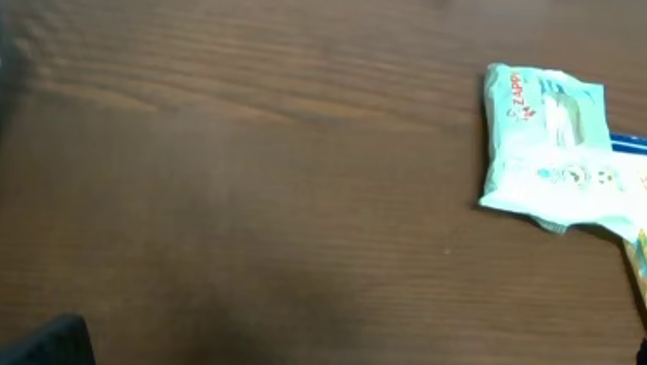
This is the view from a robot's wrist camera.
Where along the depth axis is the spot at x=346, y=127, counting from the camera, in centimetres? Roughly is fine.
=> The camera is 32 cm from the spot at x=346, y=127.
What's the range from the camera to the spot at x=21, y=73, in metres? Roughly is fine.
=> Looks like 0.31 m.
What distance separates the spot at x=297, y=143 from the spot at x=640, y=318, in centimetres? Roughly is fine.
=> Around 20 cm, point to point.
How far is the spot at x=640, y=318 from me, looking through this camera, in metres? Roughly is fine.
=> I'd estimate 0.27 m.
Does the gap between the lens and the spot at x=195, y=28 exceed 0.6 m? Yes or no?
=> No
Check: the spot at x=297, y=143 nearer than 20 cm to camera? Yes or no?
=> No
